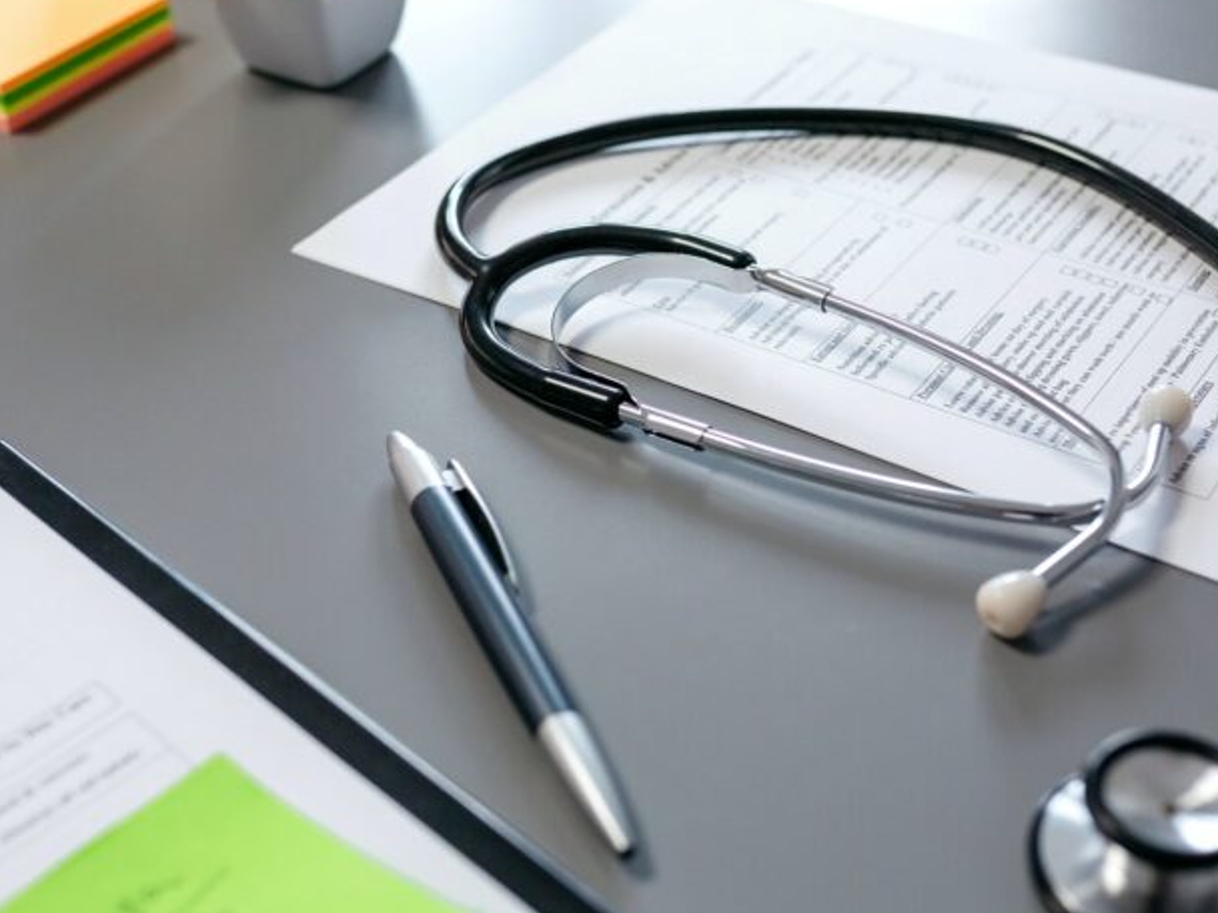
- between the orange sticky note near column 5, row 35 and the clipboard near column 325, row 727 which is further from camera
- The orange sticky note is the more distant one.
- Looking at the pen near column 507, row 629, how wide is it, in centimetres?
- It's about 1.1 centimetres across.
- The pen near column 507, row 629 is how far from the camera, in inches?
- About 22.6 inches from the camera.
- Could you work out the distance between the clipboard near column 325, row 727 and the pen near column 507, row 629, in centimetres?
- About 4.5 centimetres apart.
